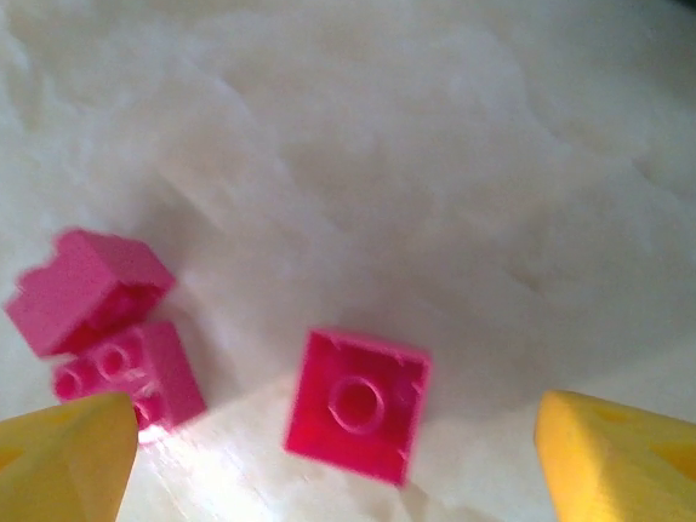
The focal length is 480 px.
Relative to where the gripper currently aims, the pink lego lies 6 millimetres to the right and 25 millimetres down.
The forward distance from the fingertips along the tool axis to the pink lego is 22 millimetres.
